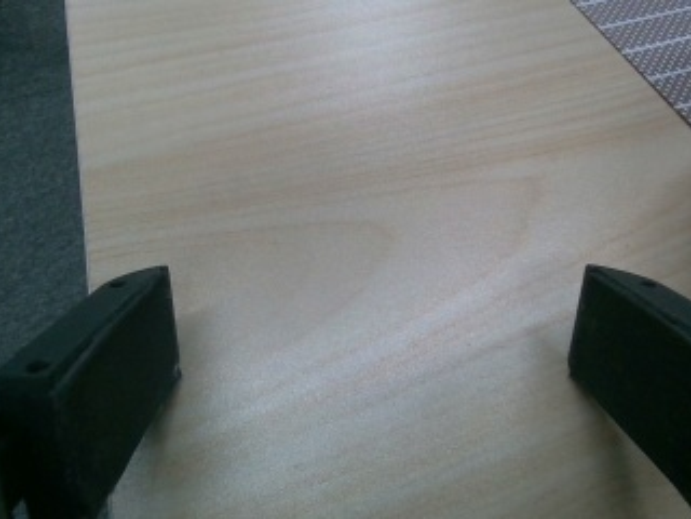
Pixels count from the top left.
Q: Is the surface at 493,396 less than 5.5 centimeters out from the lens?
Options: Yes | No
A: No
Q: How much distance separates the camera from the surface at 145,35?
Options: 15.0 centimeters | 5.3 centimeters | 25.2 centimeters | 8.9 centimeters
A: 15.0 centimeters
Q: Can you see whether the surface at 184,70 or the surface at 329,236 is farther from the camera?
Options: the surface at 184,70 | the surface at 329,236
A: the surface at 184,70
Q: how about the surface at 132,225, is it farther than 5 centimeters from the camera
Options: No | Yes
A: Yes
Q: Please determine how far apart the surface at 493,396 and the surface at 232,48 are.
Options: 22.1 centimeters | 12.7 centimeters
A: 12.7 centimeters
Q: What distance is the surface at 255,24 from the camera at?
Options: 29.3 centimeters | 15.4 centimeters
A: 15.4 centimeters
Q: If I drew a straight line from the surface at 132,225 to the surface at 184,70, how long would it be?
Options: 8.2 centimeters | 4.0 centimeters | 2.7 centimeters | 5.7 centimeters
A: 5.7 centimeters
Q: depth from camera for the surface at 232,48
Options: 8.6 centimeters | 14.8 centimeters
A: 14.8 centimeters
